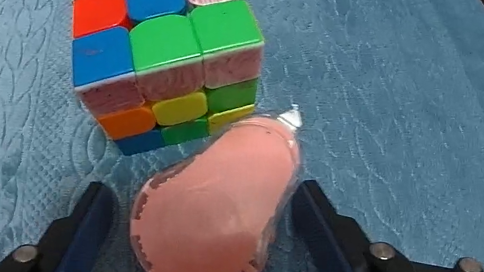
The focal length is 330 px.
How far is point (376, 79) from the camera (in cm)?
14.5
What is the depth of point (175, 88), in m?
0.096
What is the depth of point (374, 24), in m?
0.163
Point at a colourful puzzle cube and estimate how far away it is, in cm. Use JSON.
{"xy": [168, 44], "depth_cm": 8.9}
